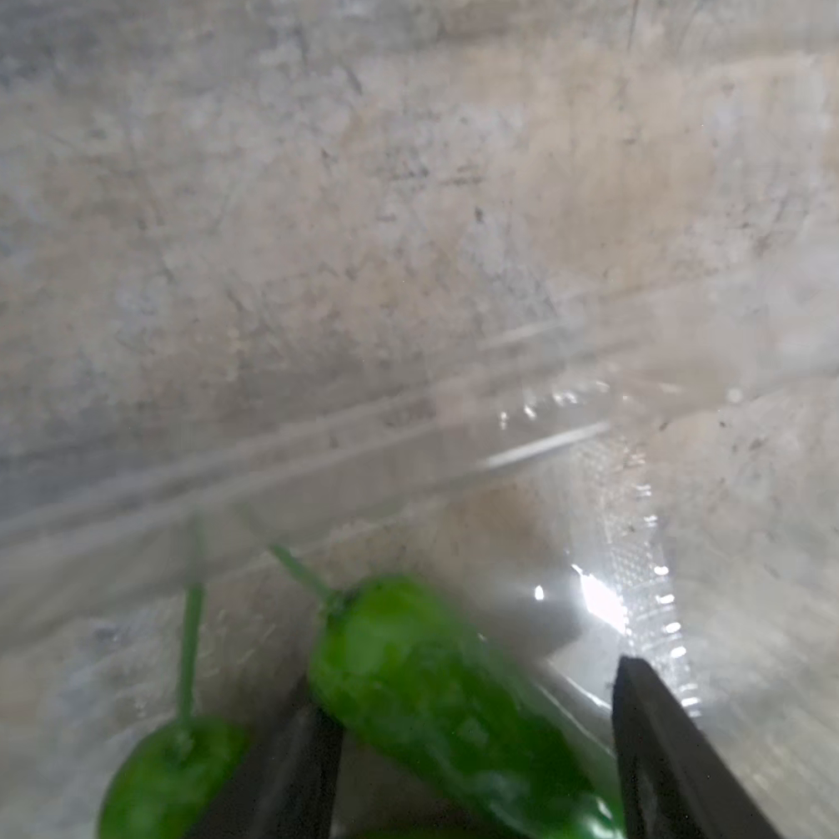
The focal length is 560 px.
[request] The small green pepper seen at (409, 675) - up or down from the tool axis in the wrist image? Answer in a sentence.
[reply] Going by the hand-eye camera, the hand must shift toward the small green pepper seen at (409, 675) up.
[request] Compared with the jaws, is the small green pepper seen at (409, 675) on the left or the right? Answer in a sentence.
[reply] In the photo, the small green pepper seen at (409, 675) is found to the left of the gripper.
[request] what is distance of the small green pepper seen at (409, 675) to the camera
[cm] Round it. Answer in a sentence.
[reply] The small green pepper seen at (409, 675) has a depth from the camera of 8 centimeters.
